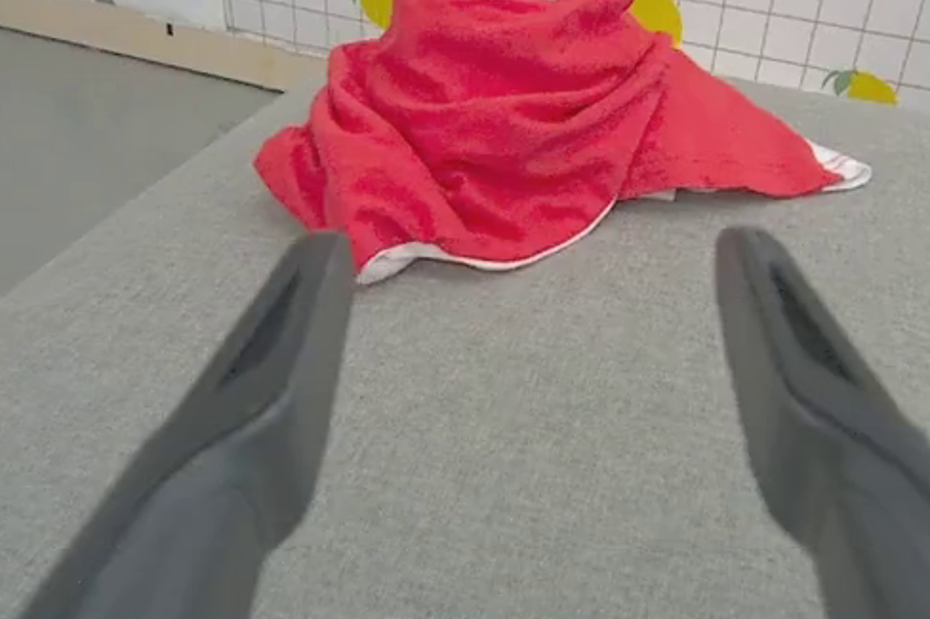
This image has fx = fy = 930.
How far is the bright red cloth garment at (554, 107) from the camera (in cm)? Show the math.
Physical span ≈ 9.8 cm
Edge pixels: (544, 0), (568, 242)
Span in the image = √((568 − 544)² + (242 − 0)²) = 243 px
Depth = focal length × physical span ÷ span in the image = 930 × 9.8 ÷ 243 = 37.5 cm
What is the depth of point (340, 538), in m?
0.259
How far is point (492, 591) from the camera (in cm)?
24.6
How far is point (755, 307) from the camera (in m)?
0.095
